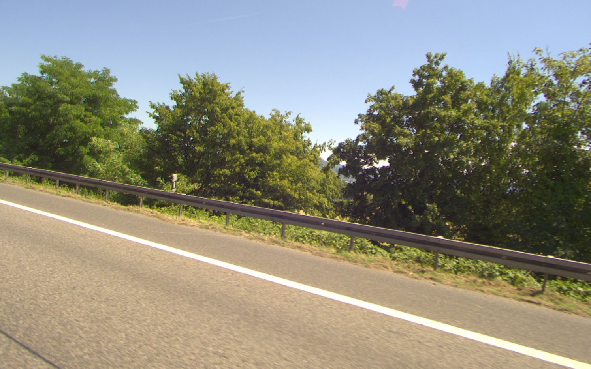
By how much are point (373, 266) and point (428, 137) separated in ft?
20.1

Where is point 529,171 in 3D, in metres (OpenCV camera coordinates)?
(7.89, -0.44, 13.28)

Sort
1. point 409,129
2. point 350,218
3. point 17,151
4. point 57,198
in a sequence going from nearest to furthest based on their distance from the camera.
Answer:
point 57,198
point 409,129
point 350,218
point 17,151

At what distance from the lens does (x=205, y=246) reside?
8.30m

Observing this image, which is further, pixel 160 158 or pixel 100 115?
pixel 100 115

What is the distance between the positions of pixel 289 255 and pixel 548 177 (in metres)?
9.13

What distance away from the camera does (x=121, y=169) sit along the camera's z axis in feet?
61.4

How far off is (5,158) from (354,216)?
2353 cm

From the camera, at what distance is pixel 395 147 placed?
13.7m

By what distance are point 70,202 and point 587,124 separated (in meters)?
16.6

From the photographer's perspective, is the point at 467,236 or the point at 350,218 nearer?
the point at 467,236

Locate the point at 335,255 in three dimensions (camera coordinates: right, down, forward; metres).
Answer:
(0.91, 1.56, 8.85)

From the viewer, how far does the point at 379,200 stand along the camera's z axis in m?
13.3

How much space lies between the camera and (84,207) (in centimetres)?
1248

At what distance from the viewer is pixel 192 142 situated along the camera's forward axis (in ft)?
60.1

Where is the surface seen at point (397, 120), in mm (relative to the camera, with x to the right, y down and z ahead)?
(3816, -2285, 14623)

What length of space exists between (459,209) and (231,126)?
10126 millimetres

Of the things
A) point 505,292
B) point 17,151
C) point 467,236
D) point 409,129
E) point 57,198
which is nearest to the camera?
point 505,292

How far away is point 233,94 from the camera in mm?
20502

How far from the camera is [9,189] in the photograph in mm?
15213

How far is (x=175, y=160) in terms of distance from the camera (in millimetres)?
21046

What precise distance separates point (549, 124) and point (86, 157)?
24960 mm

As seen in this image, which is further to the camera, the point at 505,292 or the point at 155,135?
the point at 155,135
